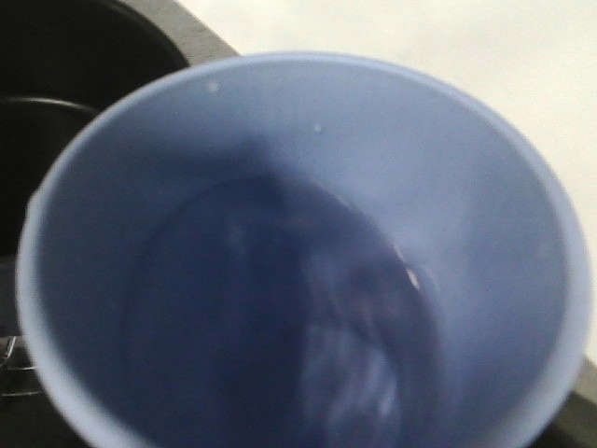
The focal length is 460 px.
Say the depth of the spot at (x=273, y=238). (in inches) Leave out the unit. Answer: 5.0
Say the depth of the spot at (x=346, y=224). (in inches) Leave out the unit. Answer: 5.0
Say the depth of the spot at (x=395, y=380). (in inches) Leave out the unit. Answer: 3.7
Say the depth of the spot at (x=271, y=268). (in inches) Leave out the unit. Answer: 5.0
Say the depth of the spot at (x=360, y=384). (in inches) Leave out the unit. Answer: 4.9
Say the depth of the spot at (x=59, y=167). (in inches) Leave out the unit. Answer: 3.0
